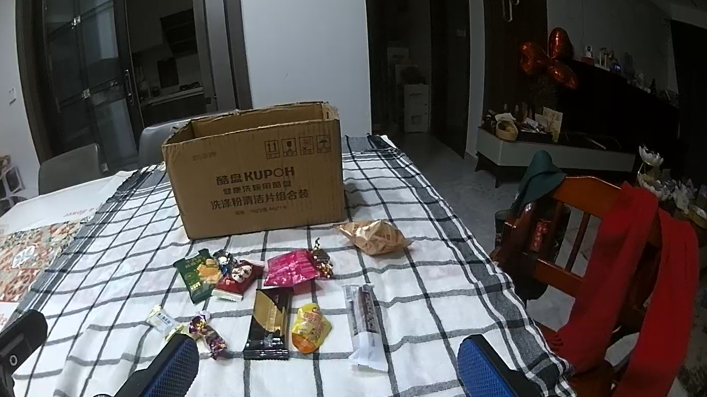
1. Which is more close to camera, the black-and-gold bar or the crinkled tan foil bag?
the black-and-gold bar
2. Please estimate how far the green biscuit pack near 197,275 lies from the pink sachet near 291,267.
12.1 centimetres
3. Depth comparison between the puffy yellow pouch and the green biscuit pack near 197,275: which is farther?
the green biscuit pack
